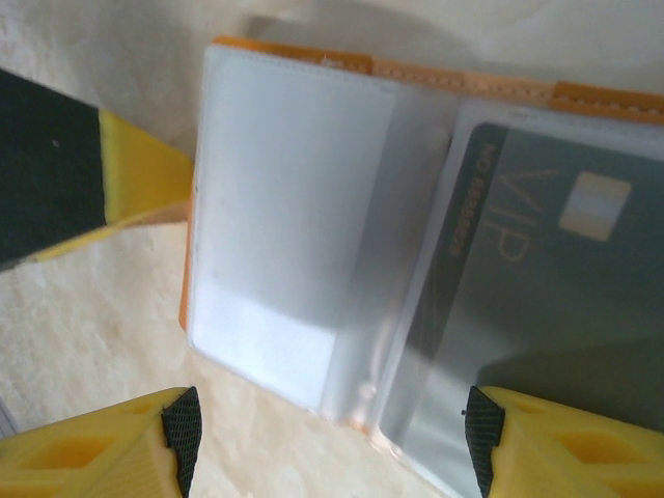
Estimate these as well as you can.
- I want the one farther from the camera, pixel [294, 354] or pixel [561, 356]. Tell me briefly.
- Pixel [294, 354] is the farther one.
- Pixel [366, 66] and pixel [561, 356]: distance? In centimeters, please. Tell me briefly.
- My estimate is 9 centimeters.
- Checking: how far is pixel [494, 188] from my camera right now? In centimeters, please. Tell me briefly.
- 8 centimeters, roughly.
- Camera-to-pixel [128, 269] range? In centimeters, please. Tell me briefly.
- The depth is 21 centimeters.
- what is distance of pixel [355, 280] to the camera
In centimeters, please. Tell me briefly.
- Somewhere near 10 centimeters.
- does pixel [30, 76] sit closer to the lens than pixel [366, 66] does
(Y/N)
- N
